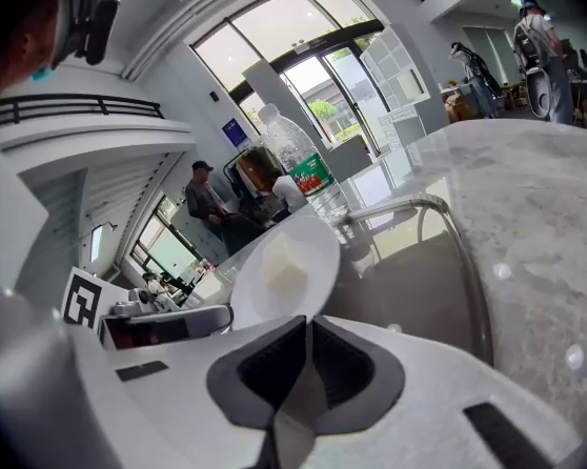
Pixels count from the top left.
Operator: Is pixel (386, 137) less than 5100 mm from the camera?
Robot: Yes.
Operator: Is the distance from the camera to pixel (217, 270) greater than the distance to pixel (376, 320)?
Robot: Yes.
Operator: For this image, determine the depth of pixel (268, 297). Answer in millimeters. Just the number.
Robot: 156
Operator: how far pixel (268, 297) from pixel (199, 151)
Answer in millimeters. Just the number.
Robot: 3585
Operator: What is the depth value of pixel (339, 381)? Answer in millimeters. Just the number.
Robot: 70
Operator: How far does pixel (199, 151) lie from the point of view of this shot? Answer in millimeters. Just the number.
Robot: 2727
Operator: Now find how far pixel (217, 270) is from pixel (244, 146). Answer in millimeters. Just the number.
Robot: 2806
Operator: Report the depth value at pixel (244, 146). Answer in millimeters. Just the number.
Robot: 2683
